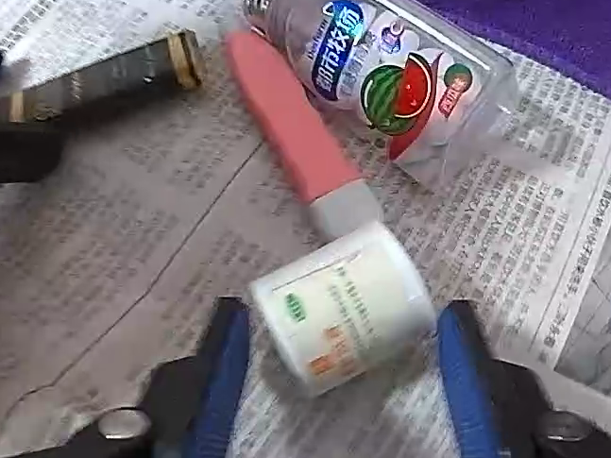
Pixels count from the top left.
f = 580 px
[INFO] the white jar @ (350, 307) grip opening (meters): 0.032
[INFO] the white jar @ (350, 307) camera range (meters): 0.113
